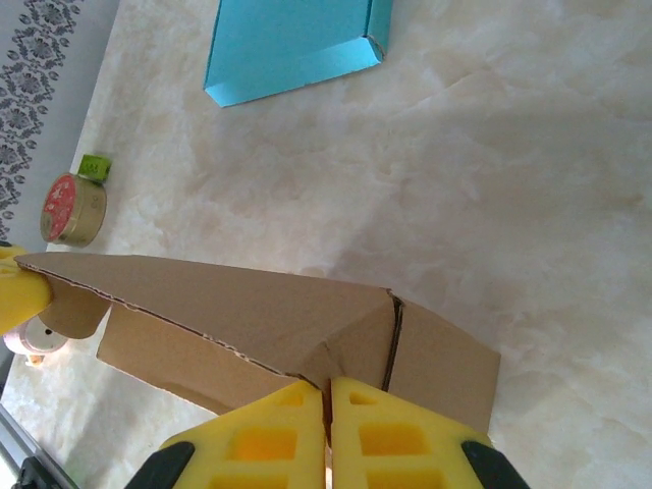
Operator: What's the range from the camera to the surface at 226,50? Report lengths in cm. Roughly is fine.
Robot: 41 cm from the camera.
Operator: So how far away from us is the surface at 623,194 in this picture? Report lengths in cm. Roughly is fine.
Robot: The camera is 22 cm from the surface at 623,194.
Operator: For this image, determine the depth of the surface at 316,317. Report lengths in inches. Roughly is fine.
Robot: I'd estimate 4 in.
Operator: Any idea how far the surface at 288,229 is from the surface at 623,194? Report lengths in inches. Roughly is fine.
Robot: About 9 in apart.
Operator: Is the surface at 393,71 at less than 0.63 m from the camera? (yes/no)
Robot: yes
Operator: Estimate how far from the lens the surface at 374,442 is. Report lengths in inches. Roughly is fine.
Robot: I'd say 3 in.
